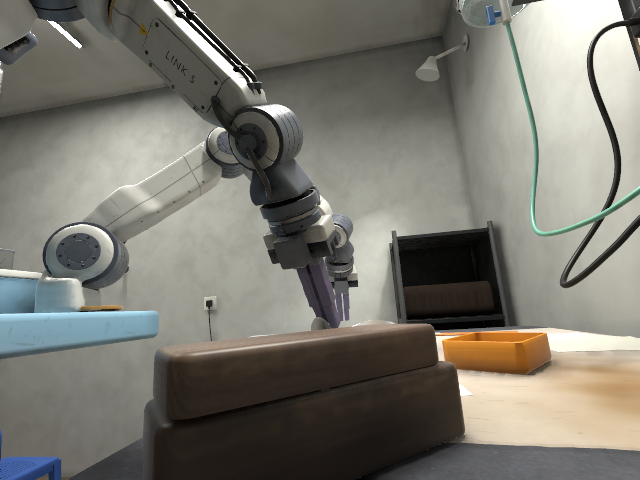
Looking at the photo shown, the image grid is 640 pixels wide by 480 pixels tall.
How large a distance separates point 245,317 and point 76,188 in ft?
5.36

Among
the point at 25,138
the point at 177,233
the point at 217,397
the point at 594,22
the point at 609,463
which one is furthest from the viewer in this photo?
the point at 25,138

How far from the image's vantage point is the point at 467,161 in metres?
1.90

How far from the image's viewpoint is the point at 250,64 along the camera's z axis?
7.530 feet

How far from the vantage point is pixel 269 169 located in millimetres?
351

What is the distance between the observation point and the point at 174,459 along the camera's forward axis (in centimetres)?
14.3

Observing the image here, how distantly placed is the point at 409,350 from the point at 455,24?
2.21 m

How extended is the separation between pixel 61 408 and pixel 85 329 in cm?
230.1

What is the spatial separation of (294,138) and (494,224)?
4.933ft

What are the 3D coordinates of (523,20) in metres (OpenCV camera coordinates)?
(0.703, -0.758, 1.136)

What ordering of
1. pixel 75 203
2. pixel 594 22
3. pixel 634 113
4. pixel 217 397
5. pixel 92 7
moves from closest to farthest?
pixel 217 397 < pixel 92 7 < pixel 634 113 < pixel 594 22 < pixel 75 203

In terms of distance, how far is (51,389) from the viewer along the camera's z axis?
2136 millimetres

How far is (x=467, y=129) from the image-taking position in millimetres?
1841

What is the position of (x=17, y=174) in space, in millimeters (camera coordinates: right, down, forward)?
(-2333, -505, 2535)

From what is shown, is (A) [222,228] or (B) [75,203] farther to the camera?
(B) [75,203]

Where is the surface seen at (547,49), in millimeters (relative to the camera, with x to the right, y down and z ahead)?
(701, -587, 1014)

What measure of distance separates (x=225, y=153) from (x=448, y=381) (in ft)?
1.91

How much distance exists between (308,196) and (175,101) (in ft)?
8.20

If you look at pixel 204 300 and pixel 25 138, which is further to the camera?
pixel 25 138

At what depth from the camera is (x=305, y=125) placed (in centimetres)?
219.8

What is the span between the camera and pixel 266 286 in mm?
2027

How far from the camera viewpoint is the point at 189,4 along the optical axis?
71.93 inches

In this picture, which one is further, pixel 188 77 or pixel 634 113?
pixel 634 113
